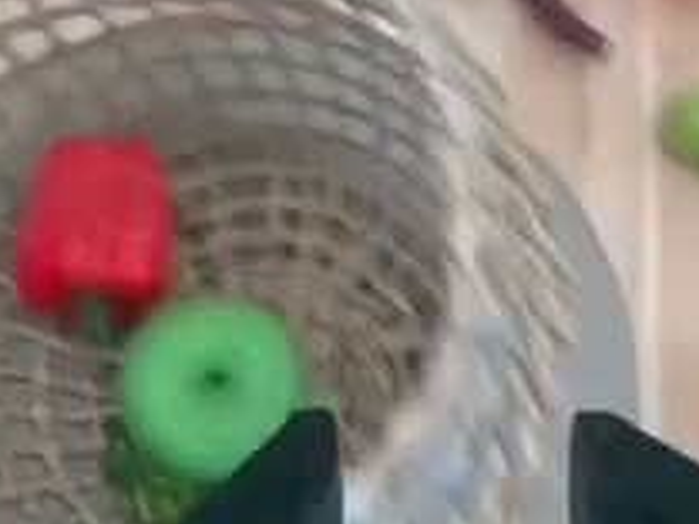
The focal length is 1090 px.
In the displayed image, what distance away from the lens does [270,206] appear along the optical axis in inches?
20.77

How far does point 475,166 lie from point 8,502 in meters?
0.271

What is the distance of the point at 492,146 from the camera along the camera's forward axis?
335 mm

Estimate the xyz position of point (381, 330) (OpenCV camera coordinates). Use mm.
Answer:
(15, 33, 518)

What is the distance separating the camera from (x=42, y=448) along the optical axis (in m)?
0.482

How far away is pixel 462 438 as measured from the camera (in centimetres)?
30.6

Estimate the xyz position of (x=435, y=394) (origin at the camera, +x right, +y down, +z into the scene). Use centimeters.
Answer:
(2.3, 3.5, 28.7)

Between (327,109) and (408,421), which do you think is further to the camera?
(327,109)

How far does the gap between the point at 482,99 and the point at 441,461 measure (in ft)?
0.377

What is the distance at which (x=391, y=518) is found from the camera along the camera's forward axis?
0.966 feet

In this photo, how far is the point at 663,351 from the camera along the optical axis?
0.577 meters

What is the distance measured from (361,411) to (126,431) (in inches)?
4.42

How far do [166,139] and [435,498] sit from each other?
0.896 ft

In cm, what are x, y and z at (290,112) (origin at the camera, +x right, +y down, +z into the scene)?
(-2.8, -7.1, 51.5)

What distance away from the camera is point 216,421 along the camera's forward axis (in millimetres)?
429

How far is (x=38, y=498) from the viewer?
47.4cm

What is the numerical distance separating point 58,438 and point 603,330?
0.281m

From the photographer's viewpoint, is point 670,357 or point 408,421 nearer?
point 408,421

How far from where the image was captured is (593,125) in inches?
24.18

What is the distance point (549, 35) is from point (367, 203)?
179 mm
